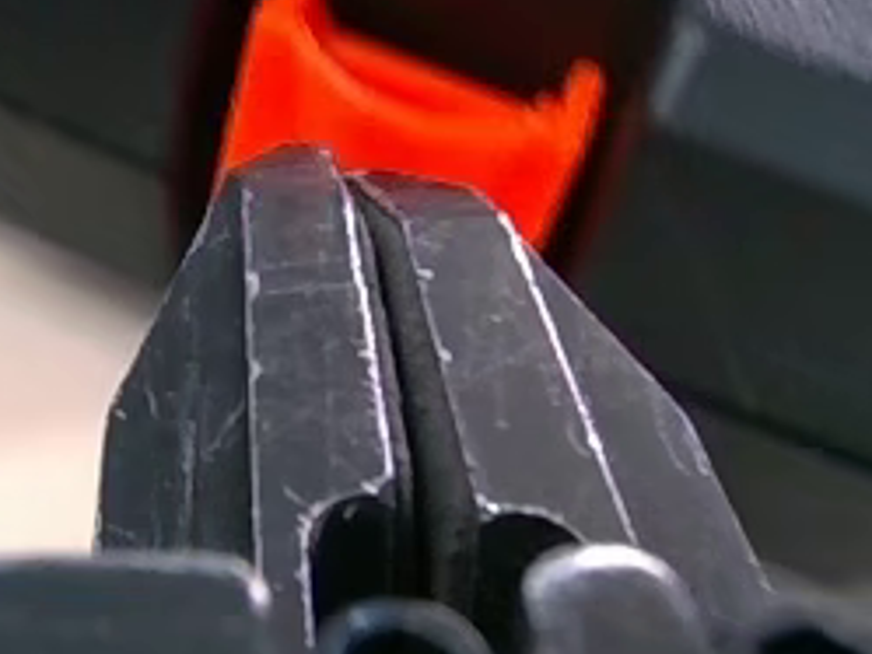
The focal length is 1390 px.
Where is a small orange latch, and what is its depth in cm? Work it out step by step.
Location: (320, 82)
Endpoints: (241, 60), (590, 140)
Span in pixels = sqrt((590 - 241)^2 + (140 - 60)^2) = 358 px
Physical span ≈ 3.3 cm
Distance from the camera = focal length * physical span / span in pixels = 1390 * 3.3 / 358 = 12.8 cm
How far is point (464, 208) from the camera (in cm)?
9.0
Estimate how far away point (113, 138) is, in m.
0.152
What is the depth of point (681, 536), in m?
0.061
